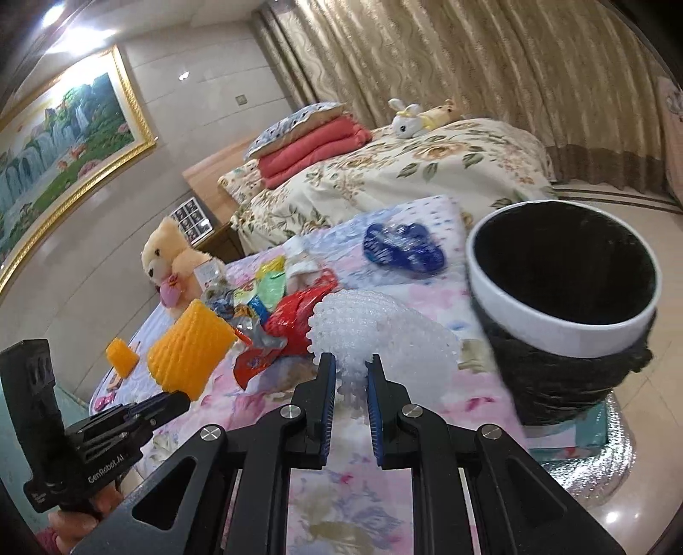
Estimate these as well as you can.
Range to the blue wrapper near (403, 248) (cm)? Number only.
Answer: 26.7
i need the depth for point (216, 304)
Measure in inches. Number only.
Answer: 13.8
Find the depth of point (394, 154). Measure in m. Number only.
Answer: 0.809
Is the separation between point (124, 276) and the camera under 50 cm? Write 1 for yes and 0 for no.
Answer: 0
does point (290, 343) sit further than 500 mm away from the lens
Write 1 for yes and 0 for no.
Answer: 0
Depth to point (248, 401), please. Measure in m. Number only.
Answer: 0.221
